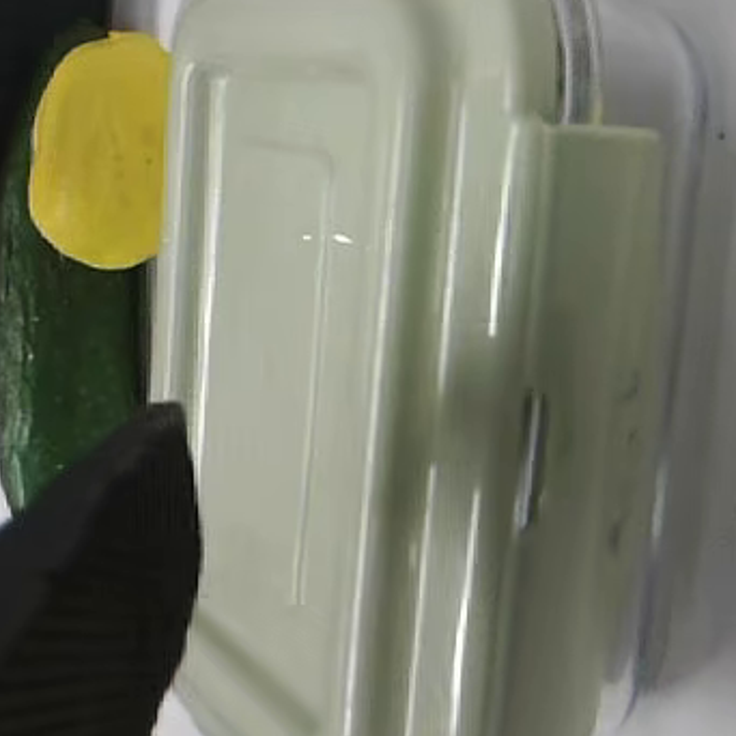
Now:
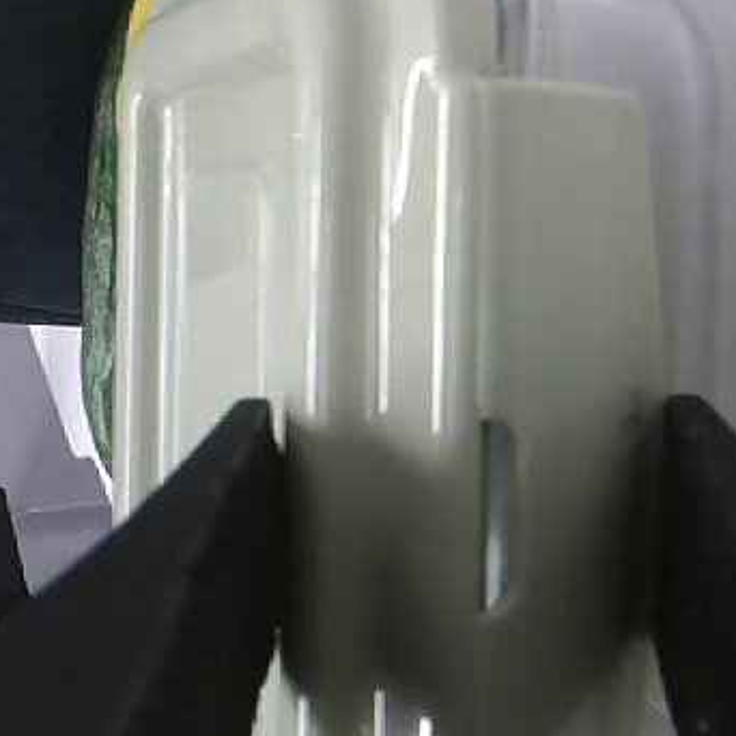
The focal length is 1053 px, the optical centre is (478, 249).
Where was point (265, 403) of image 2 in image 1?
moved
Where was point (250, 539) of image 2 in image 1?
on the gripper
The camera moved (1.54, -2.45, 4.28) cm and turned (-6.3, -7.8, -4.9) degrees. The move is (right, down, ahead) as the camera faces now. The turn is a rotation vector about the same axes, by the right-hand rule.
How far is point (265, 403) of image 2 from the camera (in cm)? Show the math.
In image 1: it moved, so can't triangulate
Depth: about 11.7 cm
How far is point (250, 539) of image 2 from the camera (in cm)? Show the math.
In image 1: it moves with the camera, so can't triangulate
Depth: about 9.6 cm
